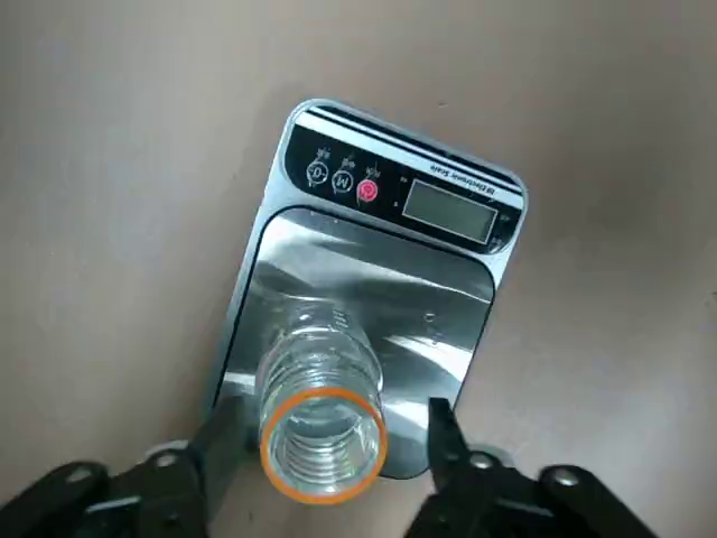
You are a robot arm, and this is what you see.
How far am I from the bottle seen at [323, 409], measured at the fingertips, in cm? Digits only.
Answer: 0.6
